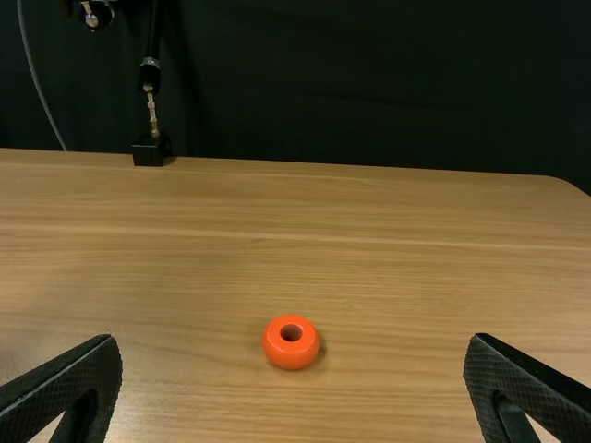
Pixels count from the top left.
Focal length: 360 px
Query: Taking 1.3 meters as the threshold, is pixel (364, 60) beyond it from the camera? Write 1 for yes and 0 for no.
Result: 0
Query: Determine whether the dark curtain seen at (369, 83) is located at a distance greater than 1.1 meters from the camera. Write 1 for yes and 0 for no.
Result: 0
